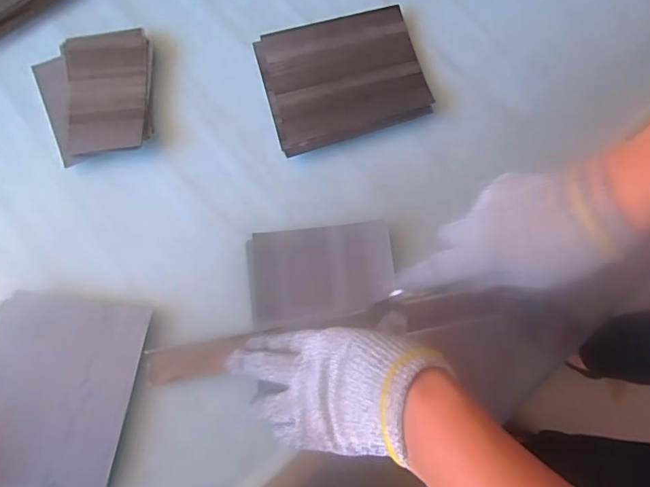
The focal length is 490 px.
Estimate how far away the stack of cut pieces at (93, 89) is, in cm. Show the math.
Opposite edges: (85, 35), (117, 151)
Physical size ≈ 11.8 cm
Size in pixels = √((117 - 85)² + (151 - 35)²) = 120 px
Depth = focal length × physical size / size in pixels = 490 × 11.8 / 120 = 48.2 cm
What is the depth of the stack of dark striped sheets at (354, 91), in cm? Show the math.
Opposite edges: (267, 99), (417, 56)
Physical size ≈ 15.3 cm
Size in pixels = √((417 - 267)² + (99 - 56)²) = 156 px
Depth = focal length × physical size / size in pixels = 490 × 15.3 / 156 = 48.1 cm
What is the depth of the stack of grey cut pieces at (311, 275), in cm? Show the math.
Opposite edges: (249, 283), (394, 267)
Physical size ≈ 12.7 cm
Size in pixels = √((394 - 249)² + (283 - 267)²) = 146 px
Depth = focal length × physical size / size in pixels = 490 × 12.7 / 146 = 42.6 cm
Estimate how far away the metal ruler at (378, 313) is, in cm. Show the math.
Opposite edges: (145, 374), (498, 299)
Physical size ≈ 30.2 cm
Size in pixels = √((498 - 145)² + (374 - 299)²) = 361 px
Depth = focal length × physical size / size in pixels = 490 × 30.2 / 361 = 41.0 cm
